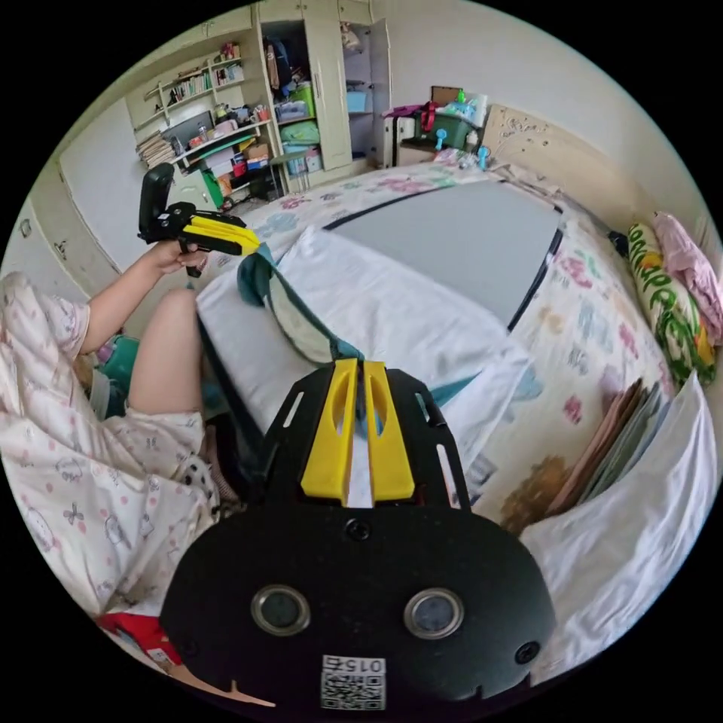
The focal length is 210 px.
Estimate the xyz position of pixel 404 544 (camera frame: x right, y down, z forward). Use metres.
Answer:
(0.010, 0.044, 0.041)

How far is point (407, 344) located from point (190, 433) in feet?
1.765

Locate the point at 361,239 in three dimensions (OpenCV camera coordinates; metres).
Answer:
(-0.007, -0.341, 0.510)

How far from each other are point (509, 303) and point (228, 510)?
0.771 metres

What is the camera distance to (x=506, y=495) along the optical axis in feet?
0.823

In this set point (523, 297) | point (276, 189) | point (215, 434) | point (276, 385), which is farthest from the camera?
point (276, 189)

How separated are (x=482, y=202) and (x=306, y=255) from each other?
792 millimetres

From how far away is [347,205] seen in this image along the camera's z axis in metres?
0.663

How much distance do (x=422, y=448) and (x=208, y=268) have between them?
0.766 meters

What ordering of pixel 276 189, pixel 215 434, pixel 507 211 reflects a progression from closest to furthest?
pixel 215 434 → pixel 507 211 → pixel 276 189

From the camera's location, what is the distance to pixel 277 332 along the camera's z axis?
381 mm

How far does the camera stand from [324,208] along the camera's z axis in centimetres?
66.2

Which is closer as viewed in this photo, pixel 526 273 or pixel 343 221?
pixel 526 273

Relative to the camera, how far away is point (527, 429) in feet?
0.968

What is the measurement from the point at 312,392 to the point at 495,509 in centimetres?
34.1

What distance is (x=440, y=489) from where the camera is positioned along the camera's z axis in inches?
2.28

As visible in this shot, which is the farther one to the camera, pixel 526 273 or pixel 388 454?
pixel 526 273

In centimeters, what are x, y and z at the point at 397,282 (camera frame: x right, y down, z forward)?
(7.0, -17.7, 42.1)

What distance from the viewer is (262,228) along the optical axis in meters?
0.628

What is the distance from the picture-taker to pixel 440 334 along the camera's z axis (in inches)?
14.19

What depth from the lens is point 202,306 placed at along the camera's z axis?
1.440 ft

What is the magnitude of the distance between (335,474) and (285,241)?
69.3 centimetres

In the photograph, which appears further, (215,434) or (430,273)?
(215,434)
